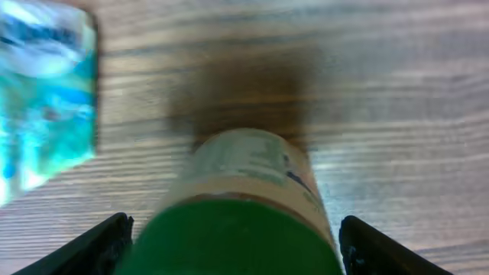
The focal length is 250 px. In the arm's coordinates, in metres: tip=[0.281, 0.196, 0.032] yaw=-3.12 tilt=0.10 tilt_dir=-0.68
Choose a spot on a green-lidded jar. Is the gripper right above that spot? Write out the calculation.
Green-lidded jar: pixel (238, 224)
Spot straight below the gripper: (248, 174)
Offset right in the image ≈ 0.002 m
Offset up in the image ≈ 0.026 m (measured in the arm's xy plane; from this camera angle, the point appears below the landing spot)
Image right, in the arm's axes = (cos(yaw), sin(yaw)) = (cos(-3.12), sin(-3.12)) = (-1.000, -0.022)
Image up, in the arm's axes = (-sin(yaw), cos(yaw)) = (0.022, -1.000)
Move = offset right × image right + offset up × image up = 0.002 × (-1.000, -0.022) + 0.026 × (0.022, -1.000) = (-0.001, -0.026) m
New position = tip + move = (0.281, 0.196) + (-0.001, -0.026) = (0.280, 0.170) m
Distance to move = √((-0.001)² + (-0.026)²) = 0.026 m
Lined up (within 0.02 m)? 0.026 ≥ 0.02, so no
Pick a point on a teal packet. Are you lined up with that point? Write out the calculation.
Teal packet: pixel (48, 35)
Spot straight below the gripper: (248, 174)
Offset right in the image ≈ -0.073 m
Offset up in the image ≈ 0.068 m
Image right, in the arm's axes = (cos(yaw), sin(yaw)) = (cos(-3.12), sin(-3.12)) = (-1.000, -0.022)
Image up, in the arm's axes = (-sin(yaw), cos(yaw)) = (0.022, -1.000)
Move = offset right × image right + offset up × image up = -0.073 × (-1.000, -0.022) + 0.068 × (0.022, -1.000) = (0.074, -0.066) m
New position = tip + move = (0.281, 0.196) + (0.074, -0.066) = (0.355, 0.130) m
Distance to move = √(0.074² + (-0.066)²) = 0.099 m
Lined up (within 0.02 m)? 0.099 ≥ 0.02, so no
